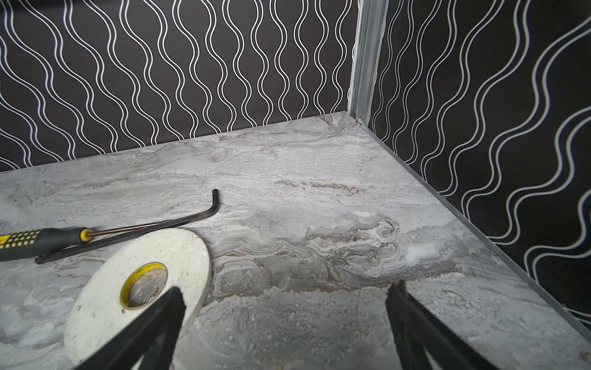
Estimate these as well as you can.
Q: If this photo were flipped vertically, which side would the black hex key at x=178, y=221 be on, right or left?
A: left
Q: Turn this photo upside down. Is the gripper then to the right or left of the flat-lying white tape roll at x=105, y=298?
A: left
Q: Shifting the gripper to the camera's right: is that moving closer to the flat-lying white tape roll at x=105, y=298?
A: no
